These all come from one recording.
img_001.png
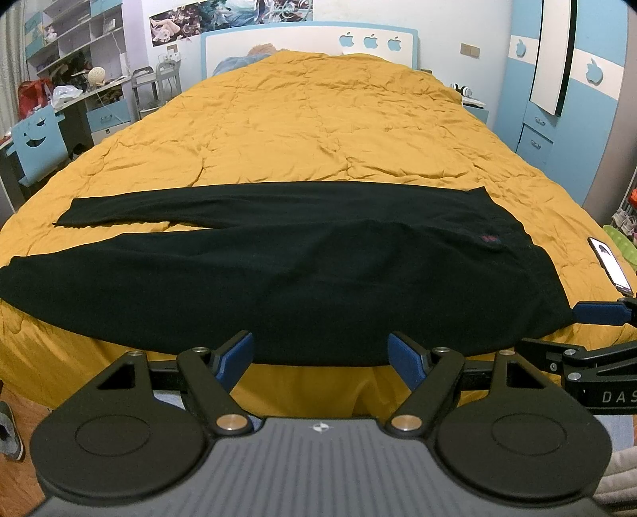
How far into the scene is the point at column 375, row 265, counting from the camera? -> 12.9 inches.
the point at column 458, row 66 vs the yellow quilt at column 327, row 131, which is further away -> The point at column 458, row 66.
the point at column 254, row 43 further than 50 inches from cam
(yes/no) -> Yes.
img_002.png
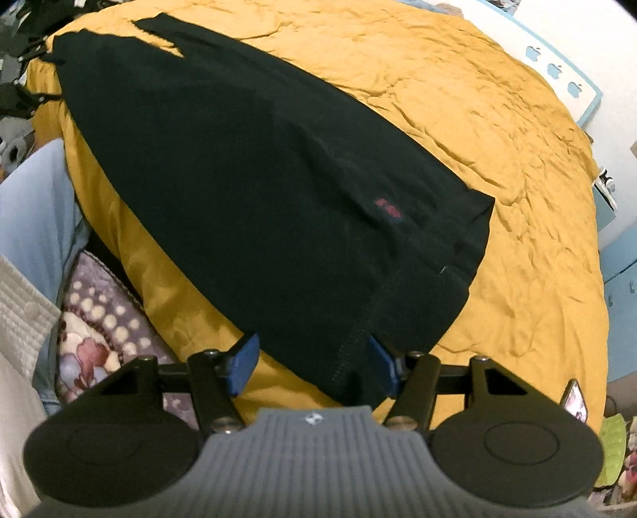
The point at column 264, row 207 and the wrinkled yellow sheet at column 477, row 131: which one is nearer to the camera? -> The point at column 264, row 207.
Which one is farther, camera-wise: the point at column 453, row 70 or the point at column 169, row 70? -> The point at column 453, row 70.
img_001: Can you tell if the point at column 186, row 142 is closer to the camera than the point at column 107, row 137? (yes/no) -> Yes.
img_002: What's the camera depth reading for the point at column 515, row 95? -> 36.7 inches.
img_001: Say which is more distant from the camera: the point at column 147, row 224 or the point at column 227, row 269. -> The point at column 147, row 224.
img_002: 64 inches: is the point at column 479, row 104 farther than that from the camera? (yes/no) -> No.
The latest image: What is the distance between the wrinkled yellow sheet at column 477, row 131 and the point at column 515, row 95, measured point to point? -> 32.3 inches.
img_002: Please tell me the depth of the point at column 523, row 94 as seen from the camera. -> 36.9 inches.
